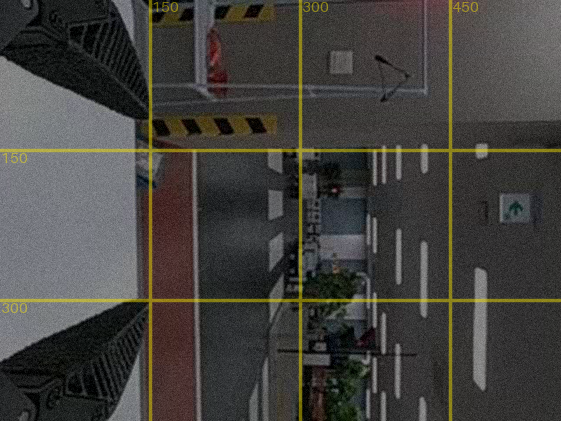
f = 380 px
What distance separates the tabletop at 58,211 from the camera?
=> 0.43 m
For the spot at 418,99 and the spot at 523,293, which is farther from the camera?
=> the spot at 523,293
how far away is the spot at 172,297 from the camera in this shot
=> 2.83 m
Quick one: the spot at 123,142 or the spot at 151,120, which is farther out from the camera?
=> the spot at 151,120
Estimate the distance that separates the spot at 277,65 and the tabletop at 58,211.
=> 1.87 m
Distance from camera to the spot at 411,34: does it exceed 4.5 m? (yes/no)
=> no
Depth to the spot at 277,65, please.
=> 2.11 m
